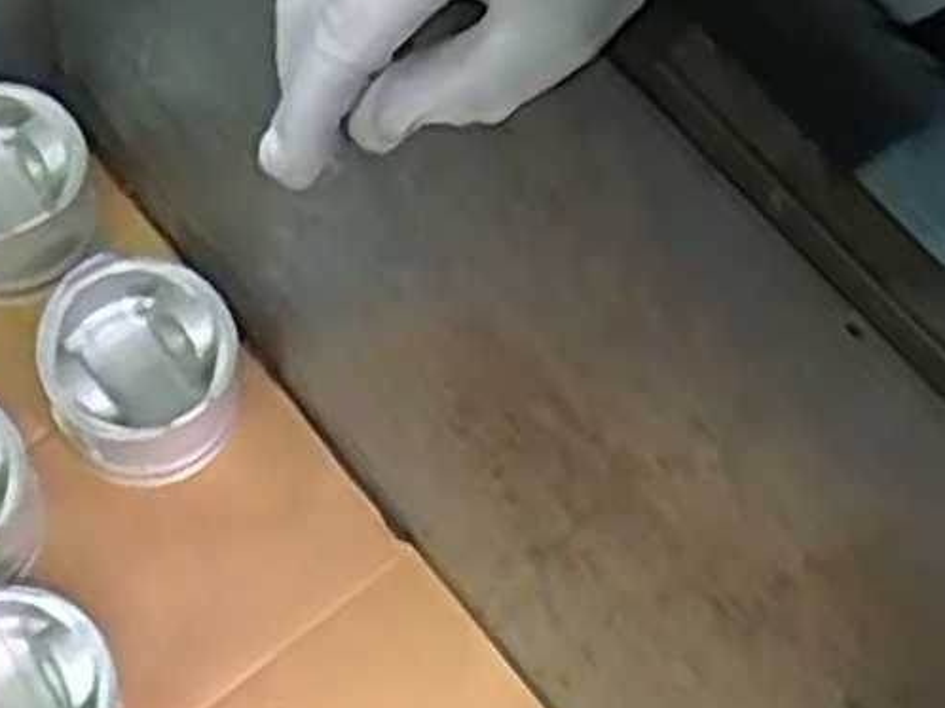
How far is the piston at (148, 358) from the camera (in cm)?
78.5
